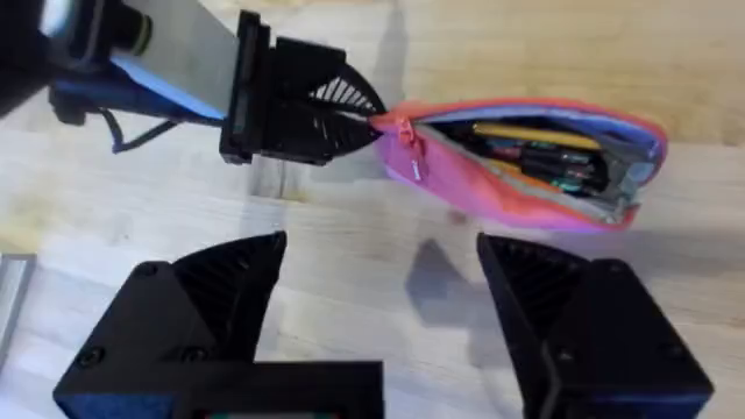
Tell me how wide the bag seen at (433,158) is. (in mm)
92 millimeters
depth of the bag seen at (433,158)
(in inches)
13.4 inches
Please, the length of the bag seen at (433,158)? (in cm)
22.1 centimeters
